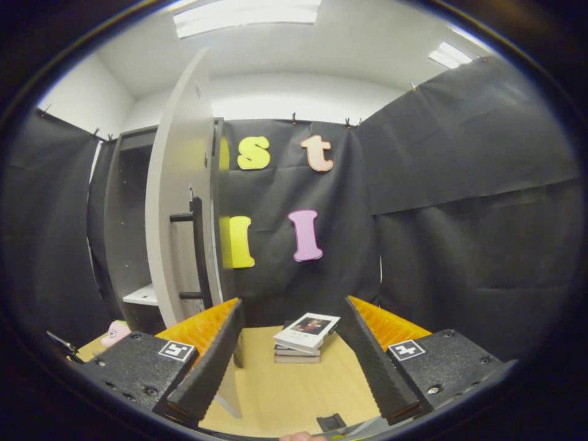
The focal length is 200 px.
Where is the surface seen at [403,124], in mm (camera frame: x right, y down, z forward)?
(554, -555, 764)

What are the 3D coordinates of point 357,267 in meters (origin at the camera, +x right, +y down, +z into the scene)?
(0.358, 0.302, 1.033)

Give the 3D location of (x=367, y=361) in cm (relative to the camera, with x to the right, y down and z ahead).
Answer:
(4.1, 8.7, 7.4)

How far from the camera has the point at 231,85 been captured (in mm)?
1204

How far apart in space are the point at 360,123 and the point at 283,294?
1.267 metres

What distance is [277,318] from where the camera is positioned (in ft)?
3.123

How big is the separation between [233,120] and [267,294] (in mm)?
1216

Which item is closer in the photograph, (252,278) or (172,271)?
(172,271)

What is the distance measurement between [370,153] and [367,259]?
0.701 meters

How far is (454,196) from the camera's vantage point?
0.587 metres

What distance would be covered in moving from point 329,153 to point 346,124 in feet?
1.102

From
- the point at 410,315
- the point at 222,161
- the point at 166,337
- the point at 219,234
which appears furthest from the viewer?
the point at 410,315

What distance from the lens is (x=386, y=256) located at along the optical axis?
0.982 m

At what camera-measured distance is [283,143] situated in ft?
3.626

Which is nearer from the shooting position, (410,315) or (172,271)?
(172,271)

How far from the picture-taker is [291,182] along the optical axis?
1.052 m

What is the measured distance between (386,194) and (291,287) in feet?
2.487

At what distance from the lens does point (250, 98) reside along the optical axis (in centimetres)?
118.8

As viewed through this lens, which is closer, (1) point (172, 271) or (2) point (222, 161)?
(1) point (172, 271)

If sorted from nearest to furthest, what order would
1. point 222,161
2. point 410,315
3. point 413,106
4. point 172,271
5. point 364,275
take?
point 172,271
point 222,161
point 413,106
point 410,315
point 364,275

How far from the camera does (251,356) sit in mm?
622

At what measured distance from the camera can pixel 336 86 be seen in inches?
50.13

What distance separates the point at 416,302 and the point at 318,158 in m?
1.050
